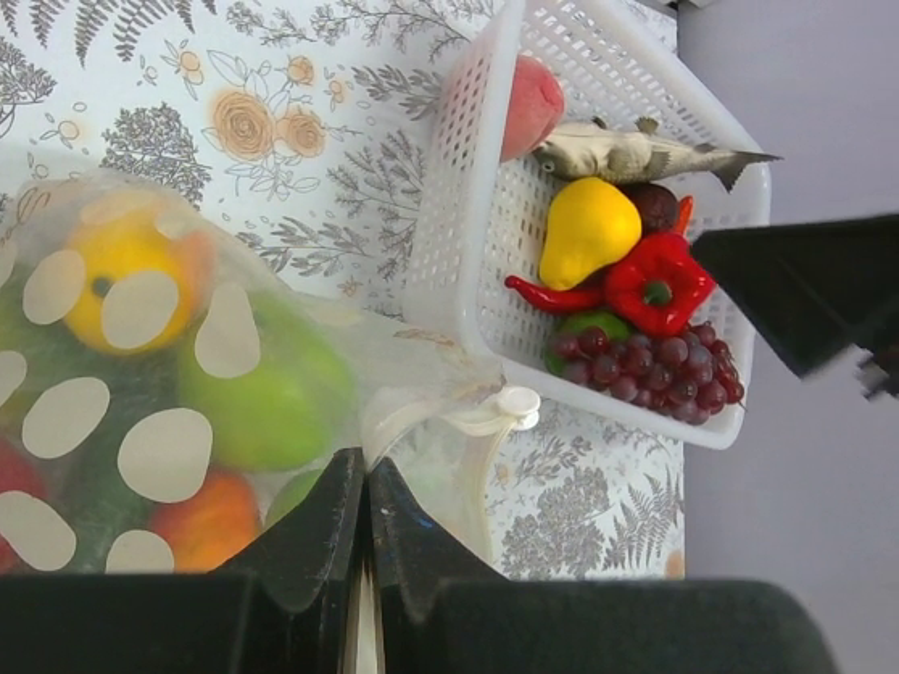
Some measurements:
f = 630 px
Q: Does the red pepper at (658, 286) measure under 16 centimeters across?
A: Yep
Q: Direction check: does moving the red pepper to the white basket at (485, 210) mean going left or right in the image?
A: Left
